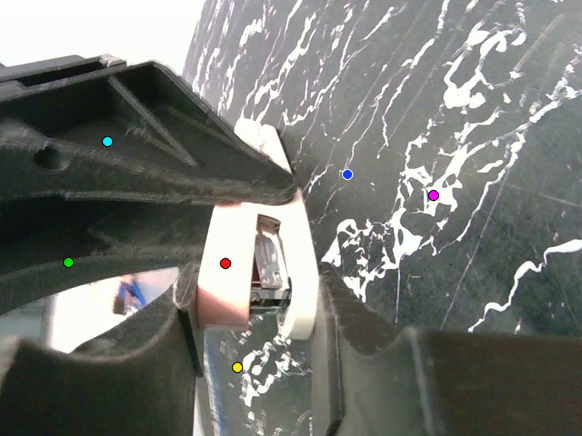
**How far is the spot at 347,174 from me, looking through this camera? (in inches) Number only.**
11

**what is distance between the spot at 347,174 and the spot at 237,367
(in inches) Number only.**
9

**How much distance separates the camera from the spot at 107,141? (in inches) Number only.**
5

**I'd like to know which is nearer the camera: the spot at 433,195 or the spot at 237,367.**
spot at 433,195

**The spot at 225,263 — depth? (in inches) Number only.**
5

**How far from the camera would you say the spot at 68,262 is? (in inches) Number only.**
6

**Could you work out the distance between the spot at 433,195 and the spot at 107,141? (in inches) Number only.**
6

